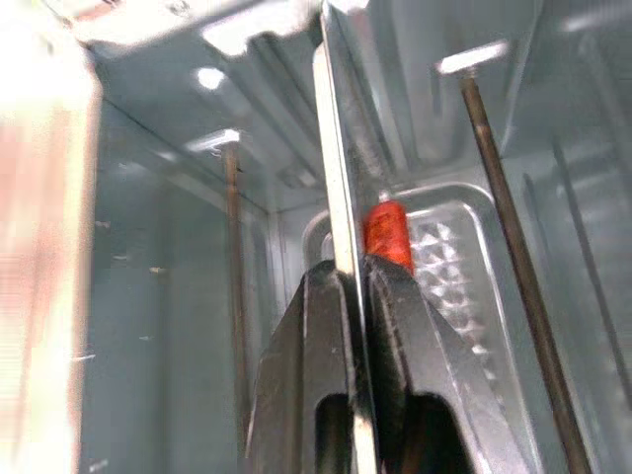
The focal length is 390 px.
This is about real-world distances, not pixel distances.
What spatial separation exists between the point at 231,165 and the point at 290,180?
58 mm

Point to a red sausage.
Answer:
(388,232)

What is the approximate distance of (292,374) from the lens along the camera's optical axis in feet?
0.197

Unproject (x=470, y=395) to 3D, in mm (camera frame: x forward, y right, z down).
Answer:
(58, 24, 24)

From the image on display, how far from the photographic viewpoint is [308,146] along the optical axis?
24.1cm

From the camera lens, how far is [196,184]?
0.260 metres

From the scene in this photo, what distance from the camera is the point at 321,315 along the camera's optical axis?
68mm

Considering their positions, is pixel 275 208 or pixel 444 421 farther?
pixel 275 208

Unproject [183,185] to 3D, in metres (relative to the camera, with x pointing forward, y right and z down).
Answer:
(0.250, -0.081, -0.033)

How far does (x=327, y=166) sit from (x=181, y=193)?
17.6 cm

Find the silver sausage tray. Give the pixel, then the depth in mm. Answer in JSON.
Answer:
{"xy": [334, 148], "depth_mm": 95}

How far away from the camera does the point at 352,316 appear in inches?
2.97

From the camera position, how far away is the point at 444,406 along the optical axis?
0.185ft

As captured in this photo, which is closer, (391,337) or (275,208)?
(391,337)

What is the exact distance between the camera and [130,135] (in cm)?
19.3

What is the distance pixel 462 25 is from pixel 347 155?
124 millimetres

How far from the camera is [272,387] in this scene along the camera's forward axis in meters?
0.060

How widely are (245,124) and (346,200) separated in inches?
6.37

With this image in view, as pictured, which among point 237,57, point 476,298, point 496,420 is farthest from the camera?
point 476,298
